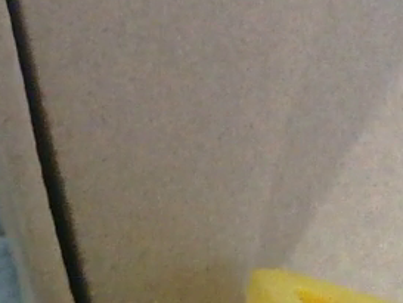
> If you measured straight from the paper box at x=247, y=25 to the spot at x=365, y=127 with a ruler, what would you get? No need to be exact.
~3 centimeters
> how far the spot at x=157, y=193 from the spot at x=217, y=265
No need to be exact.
~2 centimeters
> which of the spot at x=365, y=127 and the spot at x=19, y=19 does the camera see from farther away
the spot at x=365, y=127
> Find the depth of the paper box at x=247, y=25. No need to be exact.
~10 centimeters
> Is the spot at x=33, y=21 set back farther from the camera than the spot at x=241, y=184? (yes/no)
no
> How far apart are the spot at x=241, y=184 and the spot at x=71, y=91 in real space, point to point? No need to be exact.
~3 centimeters
